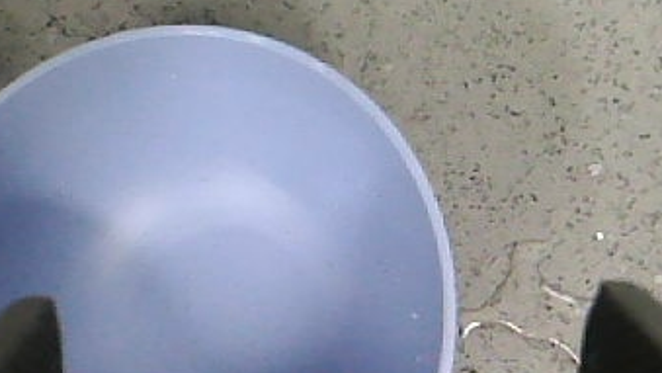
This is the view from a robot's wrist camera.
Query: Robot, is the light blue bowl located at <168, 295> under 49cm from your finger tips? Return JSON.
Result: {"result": true}
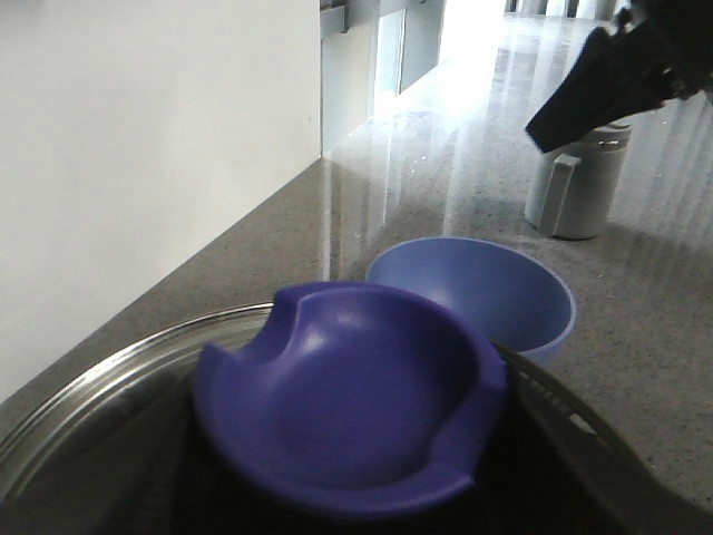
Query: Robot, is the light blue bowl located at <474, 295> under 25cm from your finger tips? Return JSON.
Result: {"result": false}
